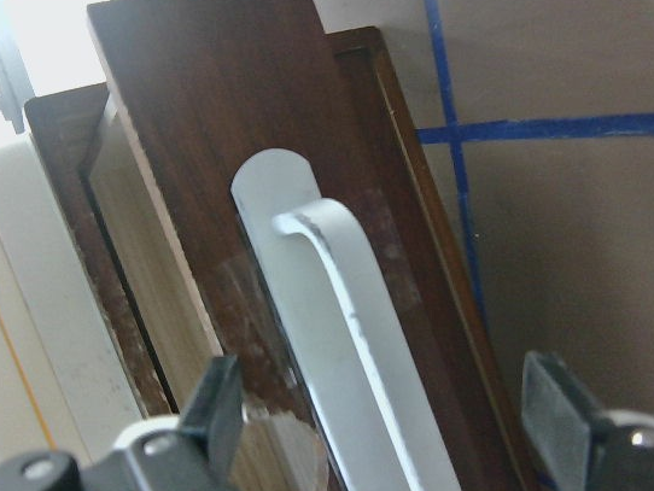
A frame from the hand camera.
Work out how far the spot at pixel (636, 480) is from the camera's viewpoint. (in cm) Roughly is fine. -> 9 cm
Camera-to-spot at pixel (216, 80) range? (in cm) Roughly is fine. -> 18 cm
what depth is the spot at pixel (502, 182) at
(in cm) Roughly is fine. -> 31 cm
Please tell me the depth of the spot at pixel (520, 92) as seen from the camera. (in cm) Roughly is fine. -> 27 cm
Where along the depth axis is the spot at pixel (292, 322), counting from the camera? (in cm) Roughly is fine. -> 18 cm
